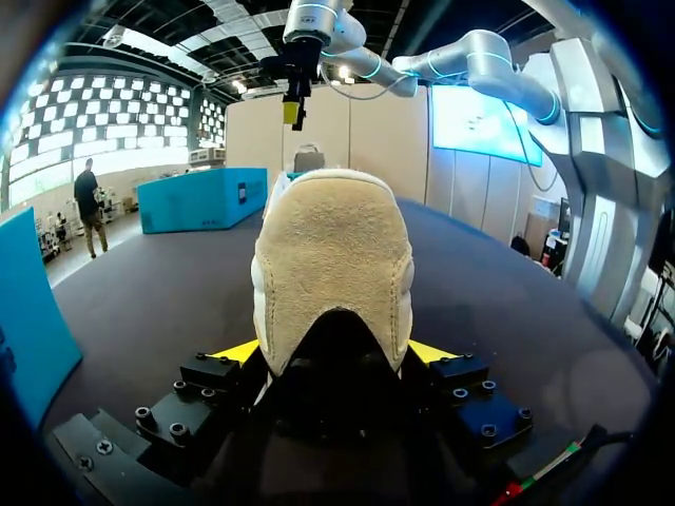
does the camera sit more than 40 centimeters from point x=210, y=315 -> no
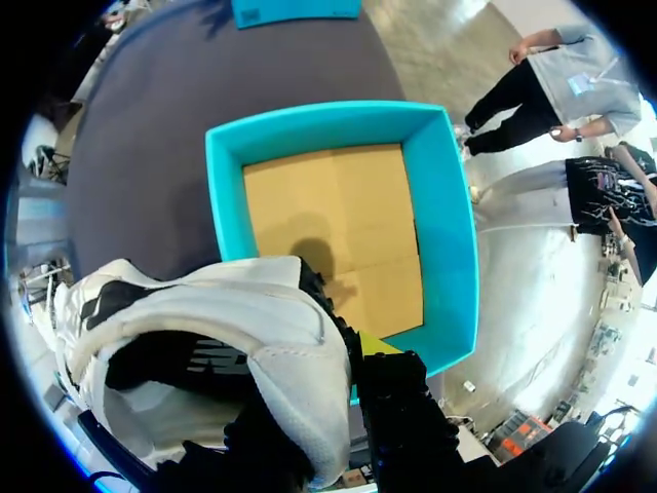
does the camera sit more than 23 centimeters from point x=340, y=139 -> yes
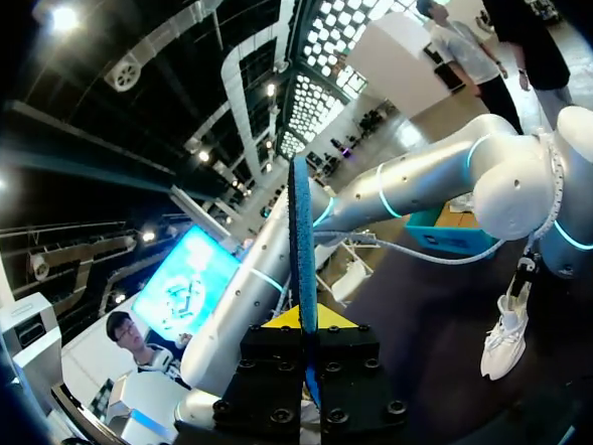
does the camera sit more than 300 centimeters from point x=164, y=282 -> no
